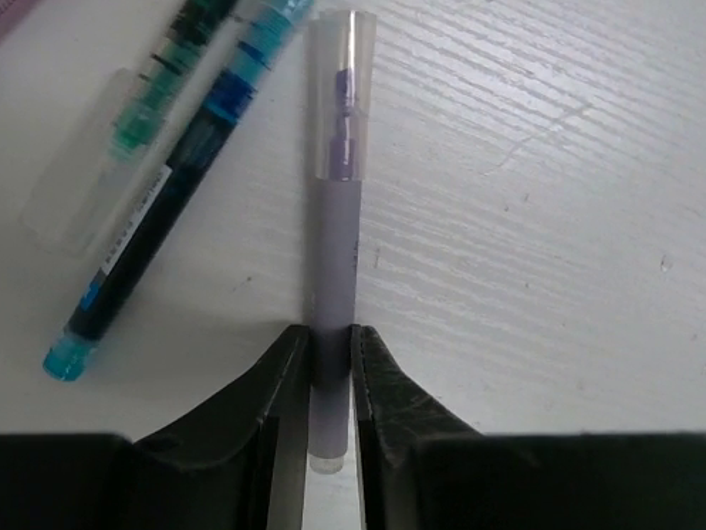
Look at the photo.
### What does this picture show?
A dark two-jaw gripper is positioned around a pale purple pen with a clear cap on a white, grained surface, with blue and green pens lying to the left.

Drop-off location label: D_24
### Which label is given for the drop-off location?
The drop-off location label is D_24.

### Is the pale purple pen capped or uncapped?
The pale purple pen is capped.

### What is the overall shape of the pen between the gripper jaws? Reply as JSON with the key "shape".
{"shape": "long thin cylinder"}

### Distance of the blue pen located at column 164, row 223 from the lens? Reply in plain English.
I'd say 13.4 centimetres.

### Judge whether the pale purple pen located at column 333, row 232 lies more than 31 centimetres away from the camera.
nope

